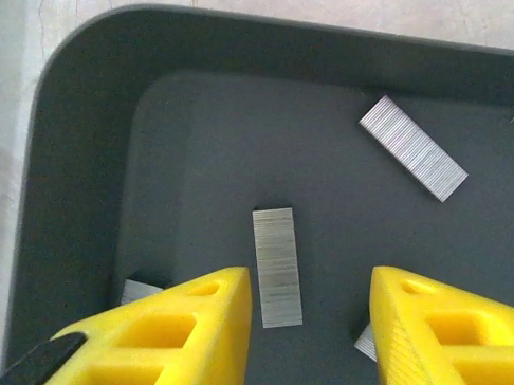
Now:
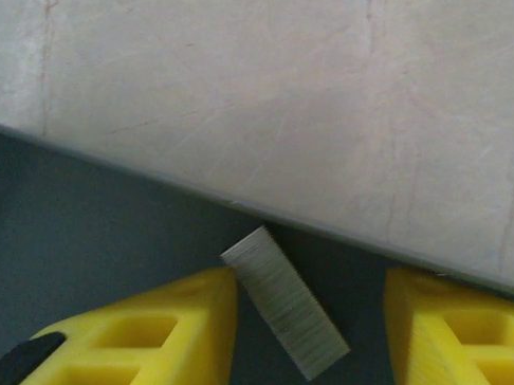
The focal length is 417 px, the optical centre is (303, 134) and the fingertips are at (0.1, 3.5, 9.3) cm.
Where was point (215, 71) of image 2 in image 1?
out of view
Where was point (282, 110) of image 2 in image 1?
[377, 12]
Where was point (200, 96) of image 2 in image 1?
[314, 14]
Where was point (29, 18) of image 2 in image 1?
out of view
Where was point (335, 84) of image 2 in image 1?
out of view
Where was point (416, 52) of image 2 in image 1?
out of view
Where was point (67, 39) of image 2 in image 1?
out of view
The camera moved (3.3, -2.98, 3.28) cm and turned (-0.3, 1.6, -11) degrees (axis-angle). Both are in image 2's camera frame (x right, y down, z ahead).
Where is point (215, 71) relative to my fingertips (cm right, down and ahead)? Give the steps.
In image 1: out of view, so can't triangulate
Depth by eye ≈ 10.4 cm
Right of the camera = (x - centre x) × depth / focal length = (215 - 303) × 10.4 / 417 = -2.2 cm
Down from the camera = (y - centre y) × depth / focal length = (71 - 134) × 10.4 / 417 = -1.6 cm
From the fingertips = (right, down, depth) - fingertips = (-2.2, -1.6, 10.4) - (0.1, 3.5, 9.3) = (-2.3, -5.1, 1.1) cm
Between the fingers? no
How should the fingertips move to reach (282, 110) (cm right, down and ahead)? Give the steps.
In image 1: (377, 12)
Lens distortion: small
Without the rotation = (377, 12) rotated by (0.3, -1.6, 11) degrees = (387, 25)
Disparity in x = 387 - 282 = 105 px
Pixels from centre = 387 - 303 = 84 px
Depth = (focal length × move right - pixels from centre × move ahead) / disparity = (417 × 3.3 - 84 × 3.28) / 105 = (1376.1 - 275.52) / 105 = 1100.58 / 105 = 10.5 cm
Right of the camera = (x - centre x) × depth / focal length = (282 - 303) × 10.5 / 417 = -0.5 cm
Down from the camera = (y - centre y) × depth / focal length = (110 - 134) × 10.5 / 417 = -0.6 cm
From the fingertips = (right, down, depth) - fingertips = (-0.5, -0.6, 10.5) - (0.1, 3.5, 9.3) = (-0.6, -4.1, 1.2) cm
Between the fingers? no
